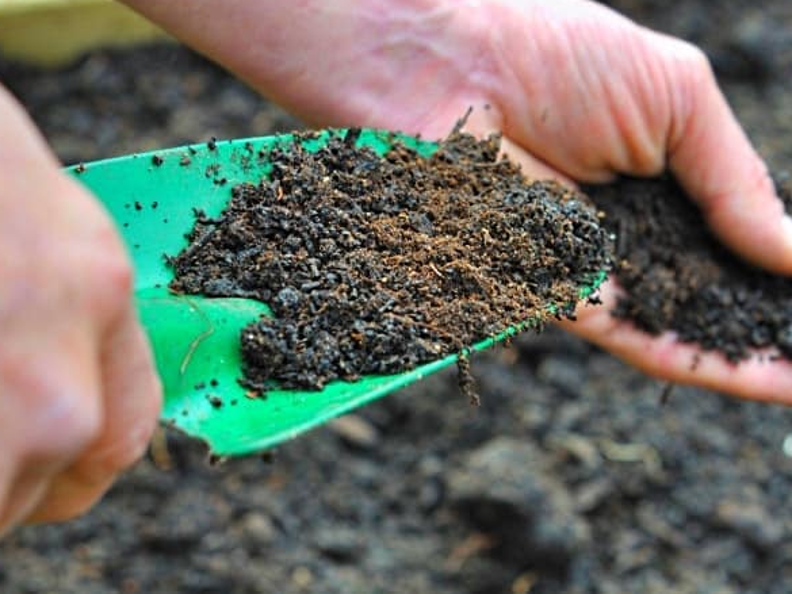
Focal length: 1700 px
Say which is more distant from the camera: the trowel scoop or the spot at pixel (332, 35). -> the spot at pixel (332, 35)
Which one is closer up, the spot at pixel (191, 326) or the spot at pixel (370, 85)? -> the spot at pixel (191, 326)
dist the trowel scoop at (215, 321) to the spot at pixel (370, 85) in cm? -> about 14 cm
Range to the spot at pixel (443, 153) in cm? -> about 49 cm
